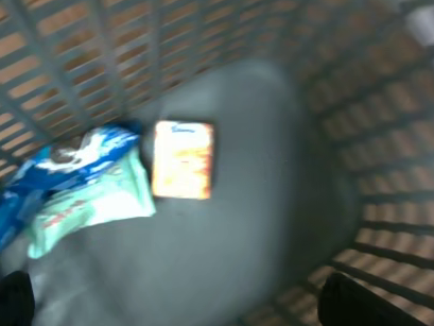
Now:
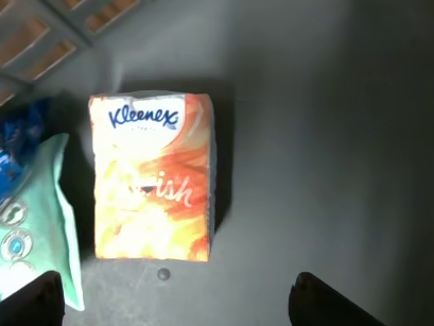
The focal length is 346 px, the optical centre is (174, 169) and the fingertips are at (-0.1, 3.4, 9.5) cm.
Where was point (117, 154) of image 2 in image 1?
[172, 145]
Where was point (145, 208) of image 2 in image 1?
[184, 170]
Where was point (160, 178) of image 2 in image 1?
[190, 157]
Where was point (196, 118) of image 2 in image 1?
[208, 134]
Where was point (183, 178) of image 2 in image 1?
[200, 158]
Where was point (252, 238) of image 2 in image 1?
[227, 193]
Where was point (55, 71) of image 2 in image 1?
[137, 109]
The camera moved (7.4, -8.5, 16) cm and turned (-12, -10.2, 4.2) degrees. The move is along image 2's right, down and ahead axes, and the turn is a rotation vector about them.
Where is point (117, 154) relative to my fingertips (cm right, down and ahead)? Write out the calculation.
Same point in image 1: (172, 145)
Lens distortion: small
With the camera's turn undone = (172, 145) rotated by (12, 10.2, -4.2) degrees = (231, 67)
Disparity in x = 231 − 117 = 114 px
Pixels from centre = 231 − 174 = 57 px
Depth = (focal length × move right − pixels from centre × move ahead) / disparity = (346 × 7.4 − 57 × 16) / 114 = (2560.4 − 912) / 114 = 1648.4 / 114 = 14.5 cm
Right of the camera = (x − centre x) × depth / focal length = (117 − 174) × 14.5 / 346 = -2.4 cm
Down from the camera = (y − centre y) × depth / focal length = (154 − 169) × 14.5 / 346 = -0.6 cm
Offset = (right, down, depth) − fingertips = (-2.4, -0.6, 14.5) − (-0.1, 3.4, 9.5) = (-2.3, -4.0, 5.0) cm
Is that point where the fingertips would close? no
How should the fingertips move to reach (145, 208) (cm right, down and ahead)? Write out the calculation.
Same point in image 1: (184, 170)
Lens distortion: small
With the camera's turn undone = (184, 170) rotated by (12, 10.2, -4.2) degrees = (245, 92)
Disparity in y = 92 − 208 = -116 px
Pixels from centre = 92 − 169 = -77 px
Depth = (focal length × move down − pixels from centre × move ahead) / disparity = (346 × (-8.5) − (-77) × 16) / (-116) = (-2941 − (-1232)) / (-116) = -1709 / (-116) = 14.7 cm
Right of the camera = (x − centre x) × depth / focal length = (145 − 174) × 14.7 / 346 = -1.2 cm
Down from the camera = (y − centre y) × depth / focal length = (208 − 169) × 14.7 / 346 = 1.7 cm
Offset = (right, down, depth) − fingertips = (-1.2, 1.7, 14.7) − (-0.1, 3.4, 9.5) = (-1.1, -1.7, 5.2) cm
Is that point where the fingertips would close? no
